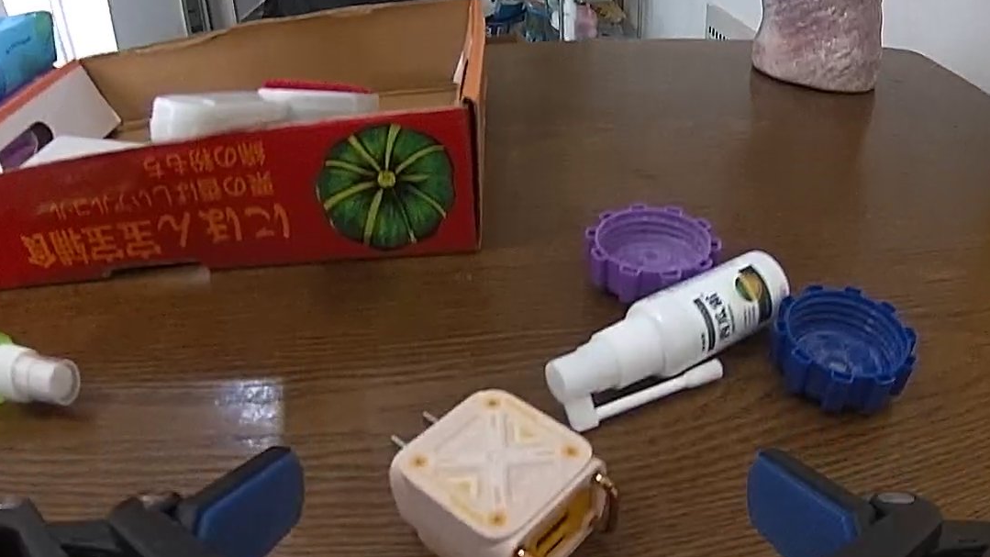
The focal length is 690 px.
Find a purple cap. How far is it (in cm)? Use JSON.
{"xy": [650, 250], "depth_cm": 27.2}
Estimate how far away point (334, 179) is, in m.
0.273
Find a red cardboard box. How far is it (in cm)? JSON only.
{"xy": [205, 218], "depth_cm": 28.0}
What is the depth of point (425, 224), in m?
0.291
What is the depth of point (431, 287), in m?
0.283
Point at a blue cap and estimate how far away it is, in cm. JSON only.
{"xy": [843, 347], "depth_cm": 23.0}
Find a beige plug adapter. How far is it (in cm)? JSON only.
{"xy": [504, 494], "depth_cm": 15.9}
